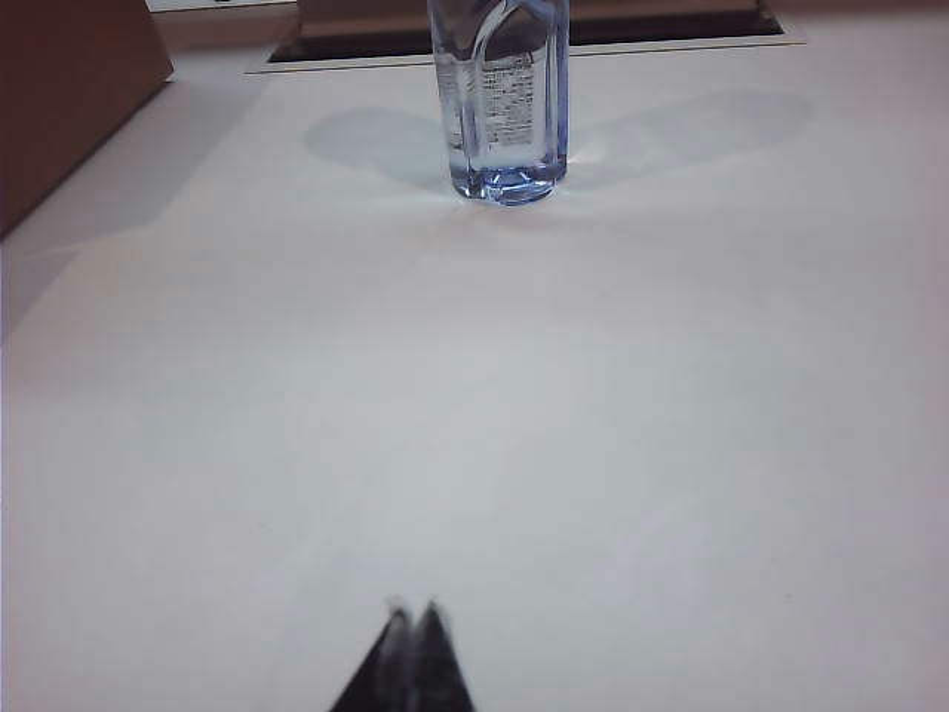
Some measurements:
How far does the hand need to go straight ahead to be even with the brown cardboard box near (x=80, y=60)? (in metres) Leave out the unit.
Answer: 0.37
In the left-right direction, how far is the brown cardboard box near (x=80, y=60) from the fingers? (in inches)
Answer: left by 10
